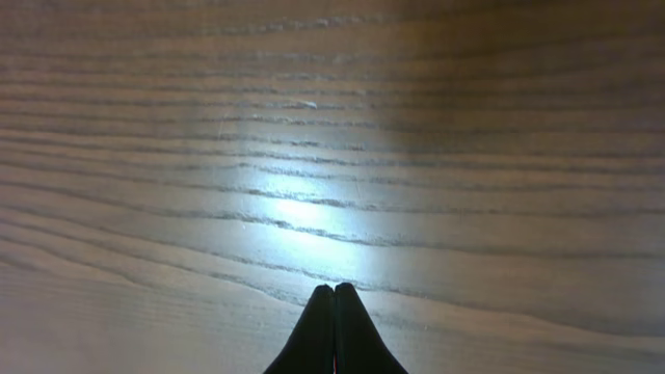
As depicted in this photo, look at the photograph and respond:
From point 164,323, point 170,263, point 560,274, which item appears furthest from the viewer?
point 164,323

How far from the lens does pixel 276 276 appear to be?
0.16 metres

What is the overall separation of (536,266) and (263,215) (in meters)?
0.11

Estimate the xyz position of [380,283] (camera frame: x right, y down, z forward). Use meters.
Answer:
(0.023, 0.043, 0.148)

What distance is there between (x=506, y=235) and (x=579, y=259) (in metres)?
0.03

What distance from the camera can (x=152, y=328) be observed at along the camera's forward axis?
205 mm

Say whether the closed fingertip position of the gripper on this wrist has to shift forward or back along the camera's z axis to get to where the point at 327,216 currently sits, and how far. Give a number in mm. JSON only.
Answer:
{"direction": "forward", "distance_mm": 43}

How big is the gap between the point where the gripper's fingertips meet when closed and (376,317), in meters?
0.07

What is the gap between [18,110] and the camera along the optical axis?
14.8 cm

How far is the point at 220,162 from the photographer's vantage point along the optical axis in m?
0.14

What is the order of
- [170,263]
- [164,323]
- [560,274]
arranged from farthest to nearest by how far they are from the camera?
[164,323] > [170,263] > [560,274]

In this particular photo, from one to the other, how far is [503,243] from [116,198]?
171 millimetres

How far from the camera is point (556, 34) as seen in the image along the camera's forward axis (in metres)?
0.09

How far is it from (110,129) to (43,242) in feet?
0.33

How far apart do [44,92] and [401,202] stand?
0.508 feet

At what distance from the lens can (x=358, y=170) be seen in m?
0.12

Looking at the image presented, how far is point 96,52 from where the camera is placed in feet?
0.41

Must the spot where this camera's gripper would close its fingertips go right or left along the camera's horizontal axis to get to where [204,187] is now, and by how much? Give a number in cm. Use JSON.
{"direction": "left", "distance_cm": 5.4}

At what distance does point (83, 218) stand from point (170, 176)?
6.6 cm

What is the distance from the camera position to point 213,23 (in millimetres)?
112

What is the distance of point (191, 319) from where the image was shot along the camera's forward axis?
0.19 metres

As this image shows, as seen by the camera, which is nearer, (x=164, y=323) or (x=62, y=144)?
(x=62, y=144)

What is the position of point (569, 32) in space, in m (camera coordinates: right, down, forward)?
(0.066, -0.042, 0.092)

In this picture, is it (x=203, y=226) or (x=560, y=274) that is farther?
(x=203, y=226)

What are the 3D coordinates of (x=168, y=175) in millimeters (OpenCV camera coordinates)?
(-70, -5, 146)

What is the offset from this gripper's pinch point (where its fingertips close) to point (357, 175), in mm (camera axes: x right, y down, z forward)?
(11, -39, 31)

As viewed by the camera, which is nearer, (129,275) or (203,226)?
(203,226)
